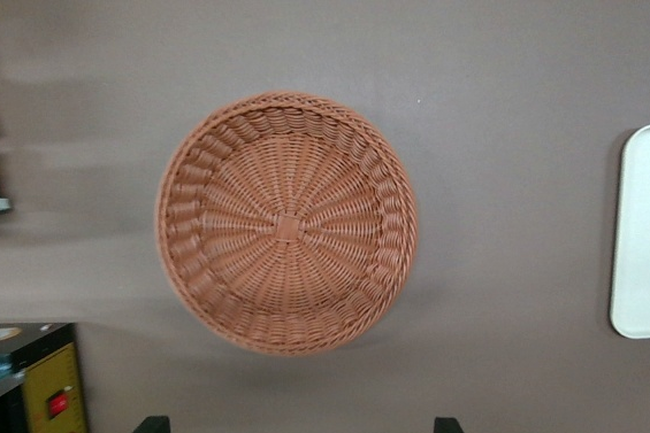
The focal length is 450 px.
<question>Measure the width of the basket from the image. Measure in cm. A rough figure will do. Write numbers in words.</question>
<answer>Twenty-nine centimetres.</answer>
